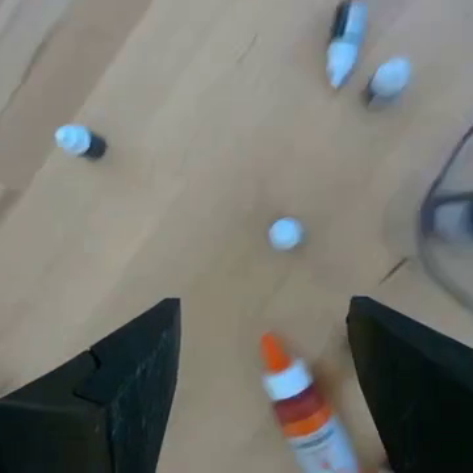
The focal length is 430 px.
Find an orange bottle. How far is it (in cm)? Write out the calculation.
Position in the image: (301, 404)
Opposite edges: (277, 420), (324, 397)
Size in pixels = √((324 − 277)² + (420 − 397)²) = 52 px
Actual size ≈ 3.3 cm
Distance = focal length × actual size ÷ size in pixels = 430 × 3.3 ÷ 52 = 27.3 cm
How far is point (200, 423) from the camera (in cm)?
29.9
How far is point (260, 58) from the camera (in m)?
0.280
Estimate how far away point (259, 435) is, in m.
0.293
